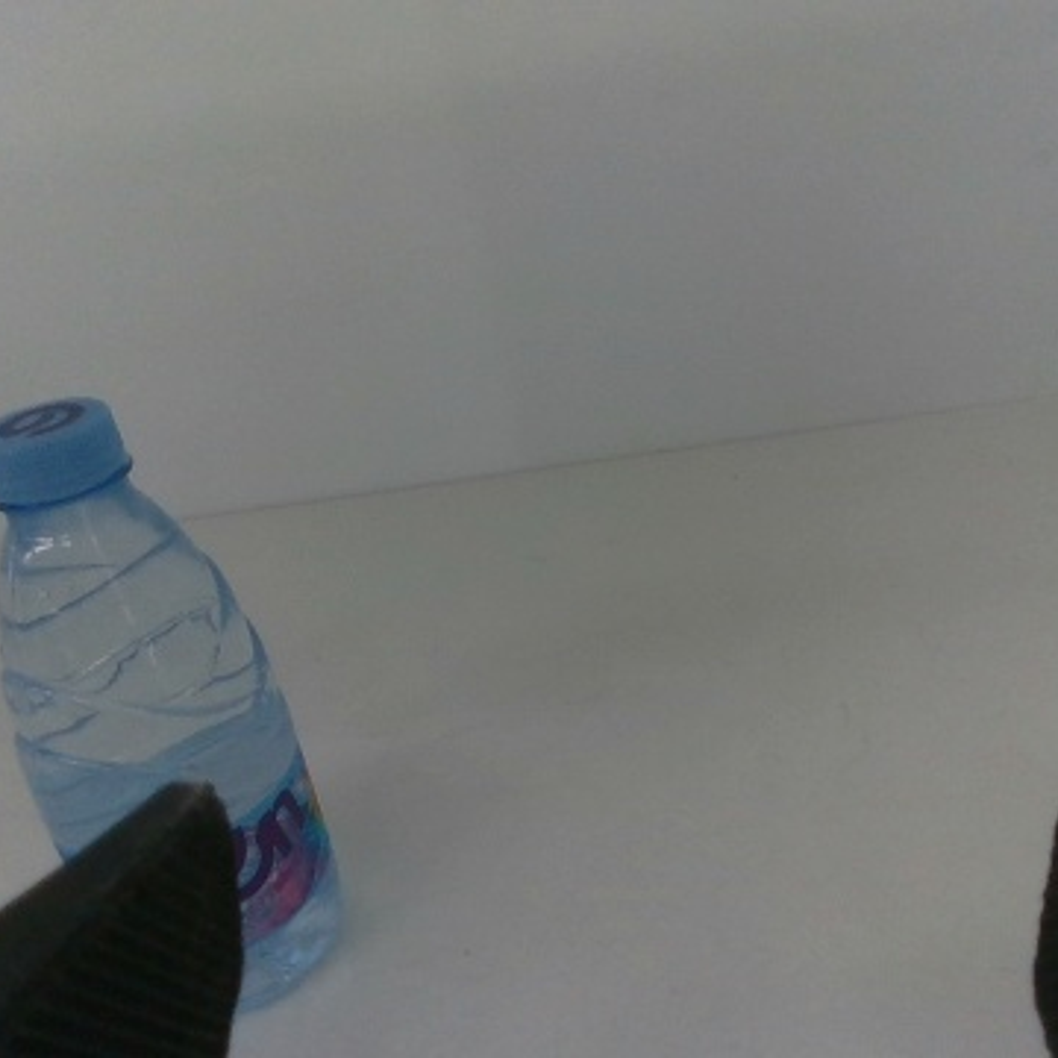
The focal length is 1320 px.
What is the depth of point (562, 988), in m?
0.34
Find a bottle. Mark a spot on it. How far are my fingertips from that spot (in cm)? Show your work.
Where the fingertips would meet: at (633, 895), depth: about 11.9 cm
Bottle: at (142, 692), depth: about 31.4 cm
Forward = object depth - fingertip depth = 31.4 - 11.9 = 19.5 cm
Right of the fingertips: about -10.4 cm
Down from the fingertips: about 0.4 cm
Straight-line distance = sqrt(forward^2 + right^2 + down^2) = sqrt(19.5^2 + (-10.4)^2 + 0.4^2) = 22.1 cm
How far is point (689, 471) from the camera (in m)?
0.62
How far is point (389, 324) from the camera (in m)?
0.61
